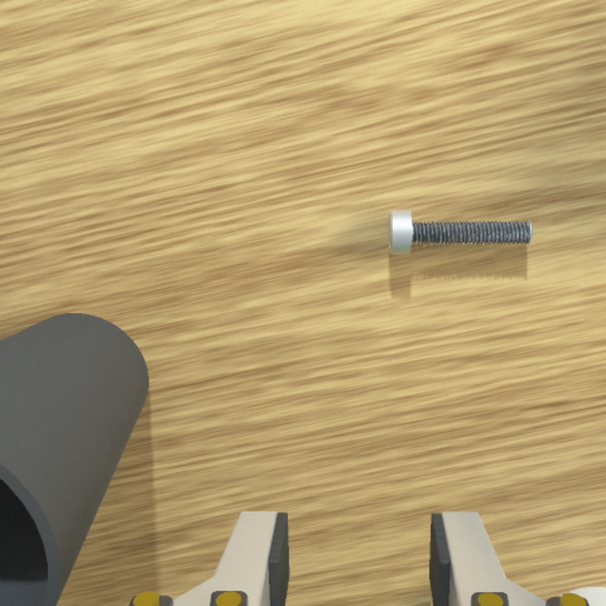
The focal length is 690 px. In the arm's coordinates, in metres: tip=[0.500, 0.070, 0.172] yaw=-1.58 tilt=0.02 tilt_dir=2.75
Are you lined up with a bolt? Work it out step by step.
Bolt: at (452, 232)
Where the gripper would land: (361, 373)
Offset right in the picture ≈ 0.030 m
Offset up in the picture ≈ 0.055 m
Picture right, in the arm's axes = (cos(yaw), sin(yaw)) = (cos(-1.58), sin(-1.58)) = (-0.009, -1.000)
Picture up, in the arm's axes = (-sin(yaw), cos(yaw)) = (1.000, -0.009)
Move = offset right · picture right + offset up · picture up = 0.030 · (-0.009, -1.000) + 0.055 · (1.000, -0.009) = (0.055, -0.030) m
Target = tip + move = (0.500, 0.070) + (0.055, -0.030) = (0.555, 0.040) m
Distance to move = √(0.055² + (-0.030)²) = 0.063 m
Lined up (within 0.02 m)? 0.063 ≥ 0.02, so no
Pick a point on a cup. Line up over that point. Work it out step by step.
Cup: at (43, 446)
Where the gripper would land: (361, 373)
Offset right in the picture ≈ -0.077 m
Offset up in the picture ≈ 0.019 m, after correcting for the viewing angle (in raw pixels, the point is below the landing spot)
Picture right, in the arm's axes = (cos(yaw), sin(yaw)) = (cos(-1.58), sin(-1.58)) = (-0.009, -1.000)
Picture up, in the arm's axes = (-sin(yaw), cos(yaw)) = (1.000, -0.009)
Move = offset right · picture right + offset up · picture up = -0.077 · (-0.009, -1.000) + 0.019 · (1.000, -0.009) = (0.020, 0.077) m
Target = tip + move = (0.500, 0.070) + (0.020, 0.077) = (0.520, 0.147) m
Distance to move = √(0.020² + 0.077²) = 0.080 m
Lined up before the move (within 0.02 m)? 0.080 ≥ 0.02, so no
